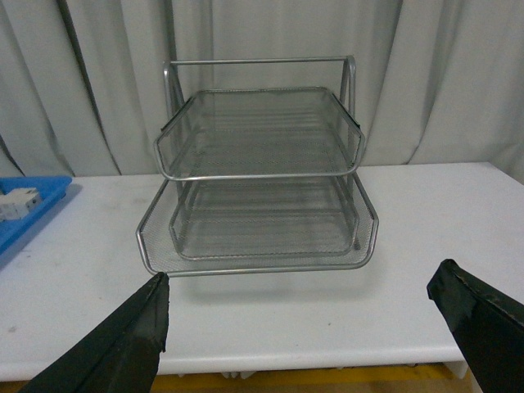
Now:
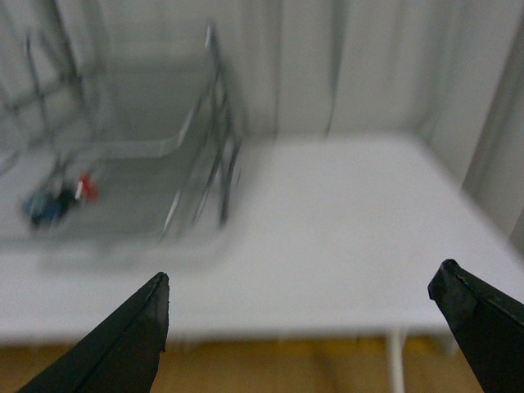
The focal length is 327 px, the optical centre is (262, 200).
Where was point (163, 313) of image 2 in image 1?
on the gripper
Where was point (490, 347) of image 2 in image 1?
on the gripper
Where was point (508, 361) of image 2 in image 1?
on the gripper
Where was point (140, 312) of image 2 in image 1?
on the gripper
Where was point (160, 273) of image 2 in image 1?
on the gripper
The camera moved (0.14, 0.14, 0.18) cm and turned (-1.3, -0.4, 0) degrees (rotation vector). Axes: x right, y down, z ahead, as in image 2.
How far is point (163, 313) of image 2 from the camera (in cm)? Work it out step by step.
Match in image 1: it moves with the camera, so can't triangulate
Estimated depth ~ 9.4 cm
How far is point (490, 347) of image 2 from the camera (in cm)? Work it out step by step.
Match in image 1: it moves with the camera, so can't triangulate
Estimated depth ~ 7.9 cm
